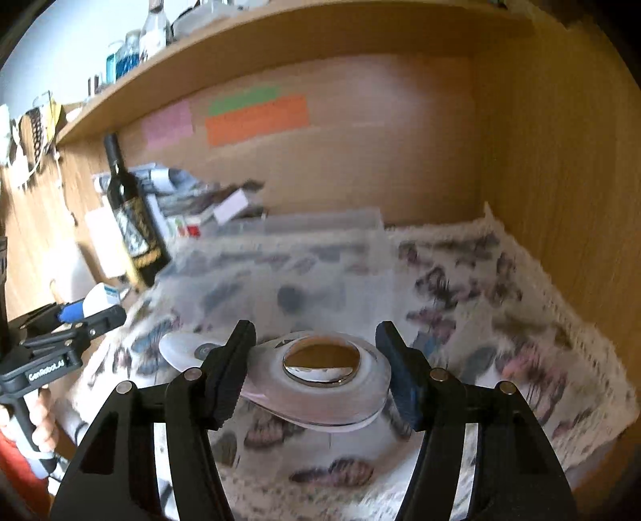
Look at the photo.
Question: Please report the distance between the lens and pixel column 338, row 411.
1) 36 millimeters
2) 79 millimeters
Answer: 2) 79 millimeters

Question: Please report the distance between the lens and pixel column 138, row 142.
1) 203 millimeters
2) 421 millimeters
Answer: 2) 421 millimeters

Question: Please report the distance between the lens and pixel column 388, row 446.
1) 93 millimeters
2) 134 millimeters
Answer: 2) 134 millimeters

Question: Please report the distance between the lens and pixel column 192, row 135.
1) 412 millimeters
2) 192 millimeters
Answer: 1) 412 millimeters

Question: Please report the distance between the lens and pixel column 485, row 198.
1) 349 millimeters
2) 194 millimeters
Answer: 1) 349 millimeters

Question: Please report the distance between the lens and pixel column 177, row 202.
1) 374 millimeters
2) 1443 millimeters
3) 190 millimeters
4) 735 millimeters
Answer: 1) 374 millimeters

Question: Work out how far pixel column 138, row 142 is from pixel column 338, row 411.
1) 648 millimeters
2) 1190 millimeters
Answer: 1) 648 millimeters

